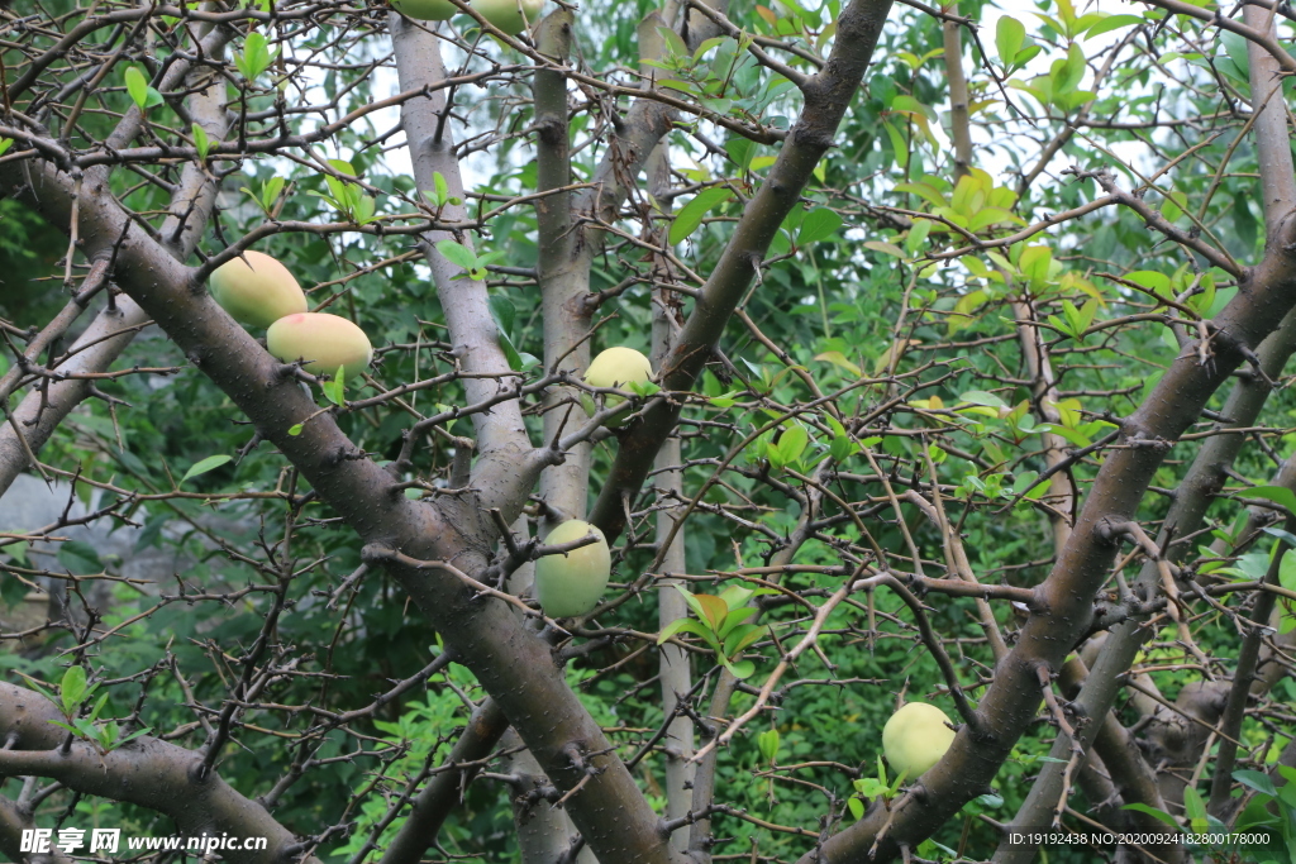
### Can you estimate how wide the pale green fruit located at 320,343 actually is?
5.4 cm, roughly.

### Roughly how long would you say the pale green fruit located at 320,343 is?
Roughly 9.3 cm.

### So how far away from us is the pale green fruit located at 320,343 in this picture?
Estimated at 111.8 cm.

